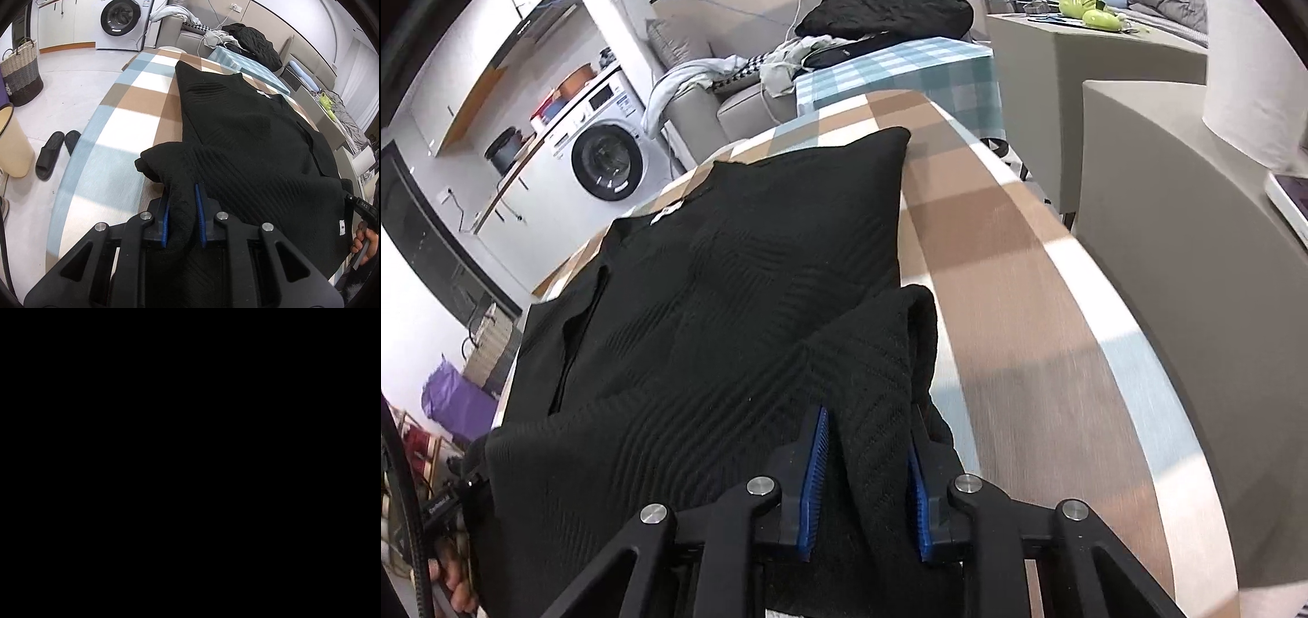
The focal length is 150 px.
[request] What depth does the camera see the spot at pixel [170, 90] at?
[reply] Roughly 9.5in.
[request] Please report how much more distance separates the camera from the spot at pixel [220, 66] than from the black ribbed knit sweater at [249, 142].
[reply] Roughly 8.0in.
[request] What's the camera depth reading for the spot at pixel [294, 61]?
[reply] Roughly 75.1in.
